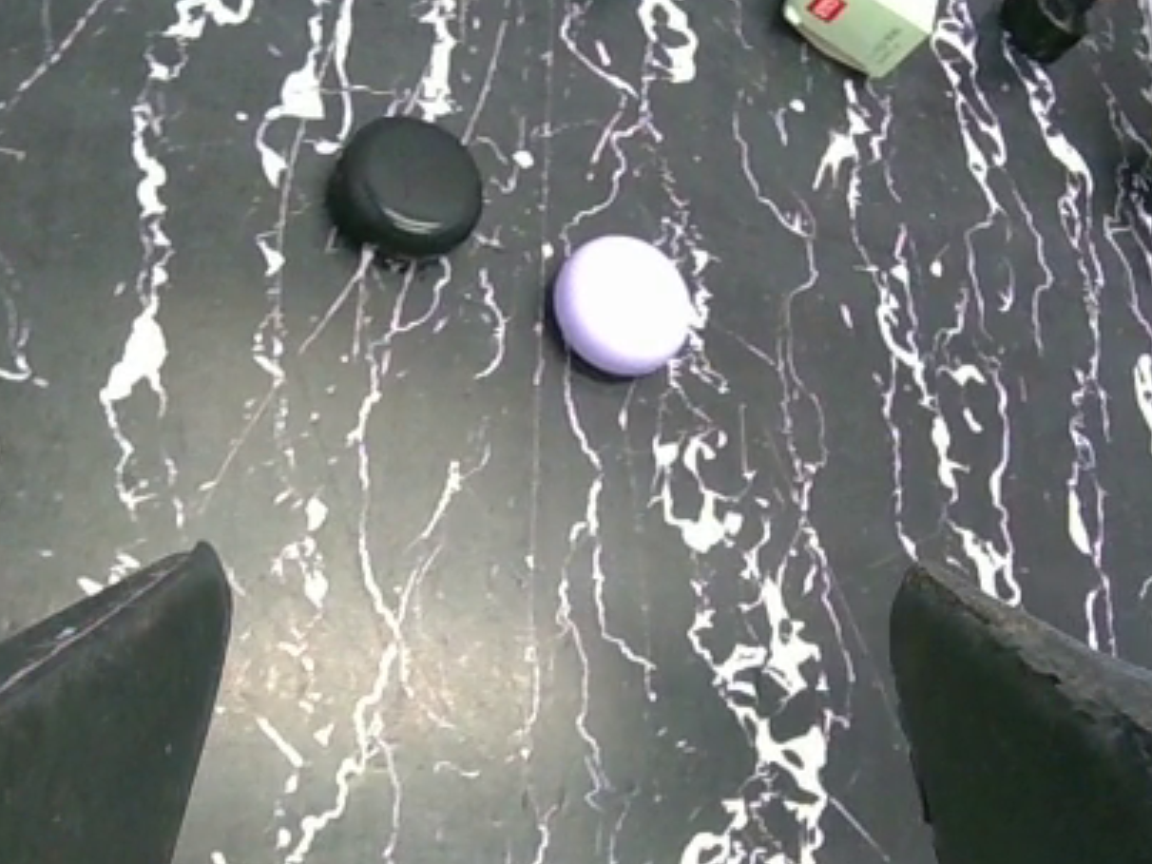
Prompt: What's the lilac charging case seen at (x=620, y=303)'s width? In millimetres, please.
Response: About 50 millimetres

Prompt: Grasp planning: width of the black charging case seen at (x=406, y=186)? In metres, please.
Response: About 0.049 metres

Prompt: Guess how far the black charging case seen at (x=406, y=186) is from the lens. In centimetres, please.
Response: About 35.7 centimetres

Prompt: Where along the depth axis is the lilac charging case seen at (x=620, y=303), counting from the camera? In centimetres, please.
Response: About 37.7 centimetres

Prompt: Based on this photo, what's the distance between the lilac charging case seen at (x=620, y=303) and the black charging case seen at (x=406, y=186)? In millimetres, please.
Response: About 80 millimetres

